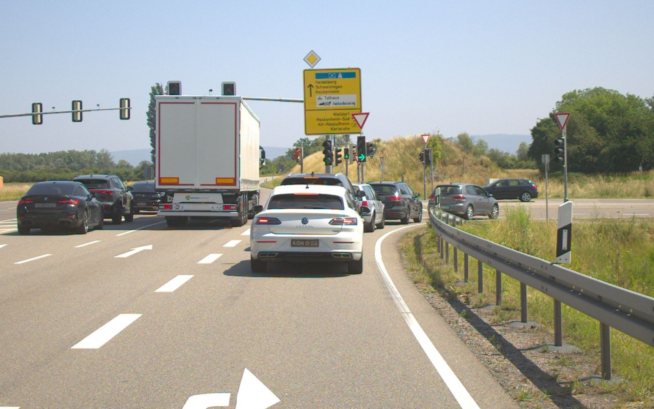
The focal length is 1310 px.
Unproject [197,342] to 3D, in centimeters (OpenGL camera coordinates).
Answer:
(-121, -128, -1225)

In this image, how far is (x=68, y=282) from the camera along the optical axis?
19.0m

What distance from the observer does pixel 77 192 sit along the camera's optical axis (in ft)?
117

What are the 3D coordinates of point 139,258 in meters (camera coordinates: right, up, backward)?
(-3.56, -1.02, -24.93)

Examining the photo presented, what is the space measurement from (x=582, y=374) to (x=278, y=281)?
9381 mm

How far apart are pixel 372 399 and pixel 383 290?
353 inches

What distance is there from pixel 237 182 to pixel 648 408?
30.6 metres

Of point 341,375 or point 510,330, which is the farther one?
point 510,330

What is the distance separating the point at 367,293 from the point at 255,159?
71.2ft

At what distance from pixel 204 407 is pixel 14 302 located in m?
8.01

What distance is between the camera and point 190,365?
1075 centimetres

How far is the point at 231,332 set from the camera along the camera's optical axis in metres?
13.0

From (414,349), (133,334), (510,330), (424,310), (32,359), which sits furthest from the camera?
(424,310)

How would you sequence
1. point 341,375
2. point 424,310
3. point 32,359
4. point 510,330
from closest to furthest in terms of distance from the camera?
point 341,375 < point 32,359 < point 510,330 < point 424,310

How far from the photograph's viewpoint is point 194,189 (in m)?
39.2

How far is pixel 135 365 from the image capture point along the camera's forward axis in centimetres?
1064

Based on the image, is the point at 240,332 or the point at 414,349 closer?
the point at 414,349

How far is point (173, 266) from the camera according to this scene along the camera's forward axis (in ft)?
74.4

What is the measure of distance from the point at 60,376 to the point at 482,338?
15.1 ft

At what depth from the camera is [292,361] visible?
36.4ft

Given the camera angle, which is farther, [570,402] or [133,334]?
[133,334]

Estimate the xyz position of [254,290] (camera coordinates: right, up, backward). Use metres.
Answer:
(-0.99, -1.17, -17.95)

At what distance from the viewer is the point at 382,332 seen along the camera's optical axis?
13.2 metres
